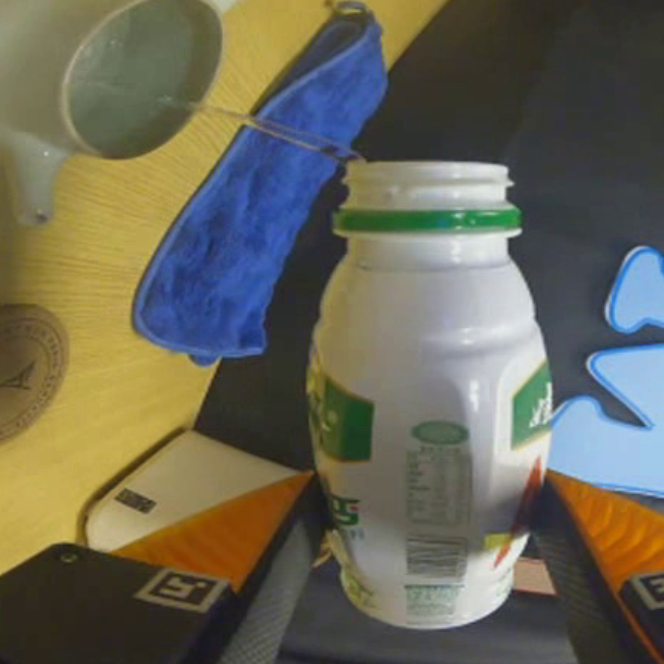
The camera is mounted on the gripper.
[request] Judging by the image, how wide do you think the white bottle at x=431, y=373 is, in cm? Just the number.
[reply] 5.7
